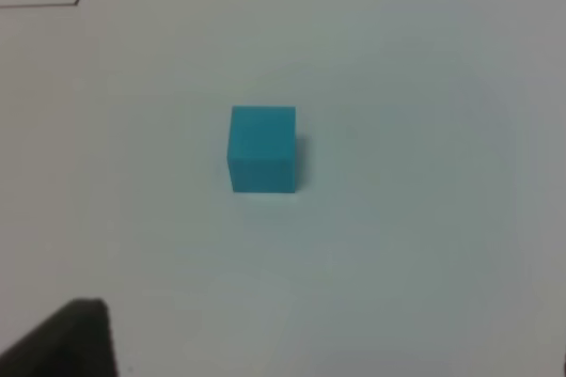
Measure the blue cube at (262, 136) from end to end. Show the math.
Actual span ≈ 5.2 cm
Edges: (262, 106), (262, 192)
Span in pixels = 192 − 106 = 86 px
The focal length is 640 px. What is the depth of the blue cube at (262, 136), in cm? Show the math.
Depth = focal length × actual span / span in pixels = 640 × 5.2 / 86 = 38.7 cm
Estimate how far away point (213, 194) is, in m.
0.390
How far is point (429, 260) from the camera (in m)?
0.357
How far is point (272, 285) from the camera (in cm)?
35.0
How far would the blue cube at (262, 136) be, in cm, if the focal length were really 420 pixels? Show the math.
Depth = focal length × actual span / span in pixels = 420 × 5.2 / 86 = 25.4 cm
